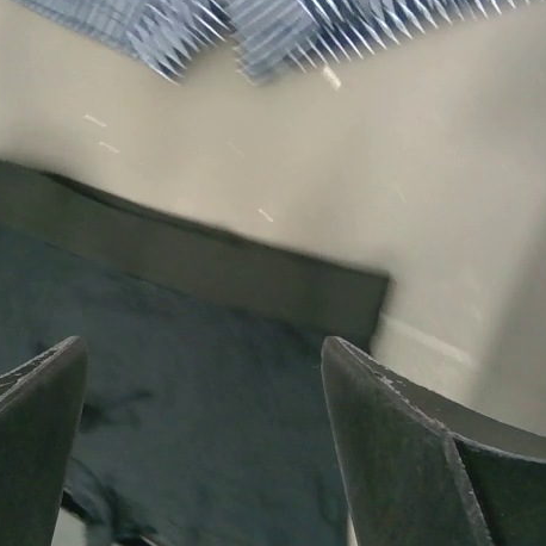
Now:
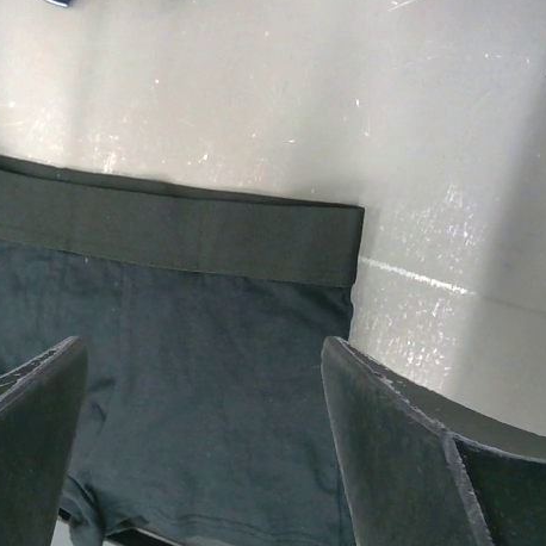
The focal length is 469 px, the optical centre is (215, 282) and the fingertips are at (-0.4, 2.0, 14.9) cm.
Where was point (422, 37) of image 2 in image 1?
[456, 146]
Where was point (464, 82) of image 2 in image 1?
[486, 188]
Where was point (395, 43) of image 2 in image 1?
[434, 148]
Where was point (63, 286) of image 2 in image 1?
[125, 304]
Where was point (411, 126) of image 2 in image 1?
[440, 218]
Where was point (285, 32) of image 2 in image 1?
[346, 127]
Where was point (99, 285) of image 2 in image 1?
[156, 307]
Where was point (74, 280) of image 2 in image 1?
[135, 300]
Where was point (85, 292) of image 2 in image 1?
[142, 312]
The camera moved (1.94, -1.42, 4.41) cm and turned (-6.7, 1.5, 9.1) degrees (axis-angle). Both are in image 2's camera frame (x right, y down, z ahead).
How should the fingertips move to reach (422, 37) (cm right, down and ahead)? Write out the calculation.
Match in image 1: (456, 146)
Lens distortion: too large to triangulate
Estimated depth ≈ 20.9 cm
Right of the camera ≈ 9.4 cm
Down from the camera ≈ -11.1 cm
Offset = (right, down, depth) - fingertips = (9.4, -11.1, 20.9) - (-0.4, 2.0, 14.9) = (9.8, -13.1, 6.0) cm
Between the fingers? no
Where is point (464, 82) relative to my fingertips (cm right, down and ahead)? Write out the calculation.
Match in image 1: (486, 188)
Lens distortion: small
With the camera's turn undone = (486, 188) rotated by (6.7, -1.5, -9.1) degrees = (456, 89)
Parallax in x = 456 - 464 = -8 px, too small to triangulate
Estimated depth ≈ 20.9 cm
Right of the camera ≈ 11.2 cm
Down from the camera ≈ -9.1 cm
Offset = (right, down, depth) - fingertips = (11.2, -9.1, 20.9) - (-0.4, 2.0, 14.9) = (11.6, -11.1, 6.0) cm
Between the fingers? no
